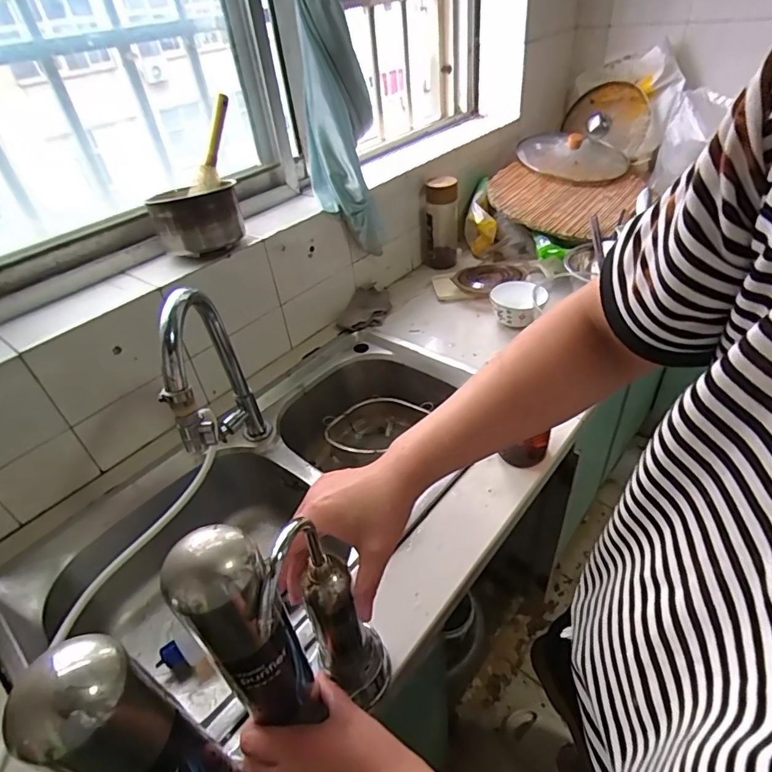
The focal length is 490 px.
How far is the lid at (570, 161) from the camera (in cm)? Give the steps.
Edges: (516, 149), (628, 168)
True size ≈ 30.5 cm
Size in the image = √((628 − 516)² + (168 − 149)²) = 114 px
Depth = focal length × true size ÷ size in the image = 490 × 30.5 ÷ 114 = 131.1 cm
